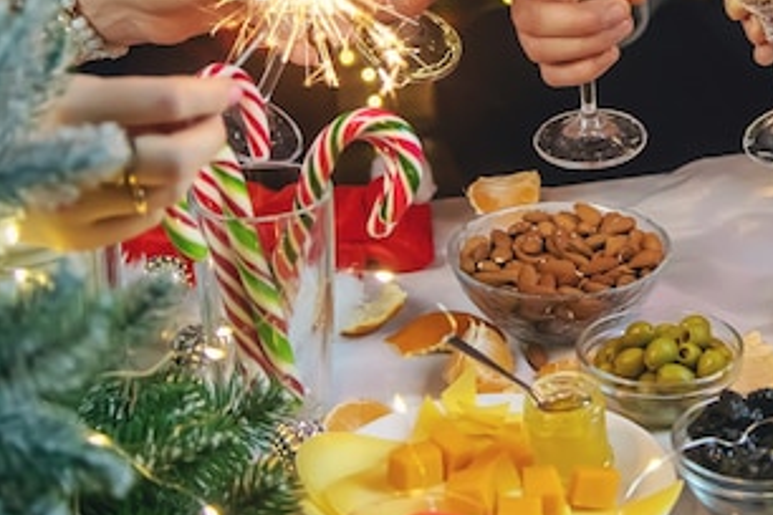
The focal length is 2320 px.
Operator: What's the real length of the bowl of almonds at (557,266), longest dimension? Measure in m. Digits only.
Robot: 0.13
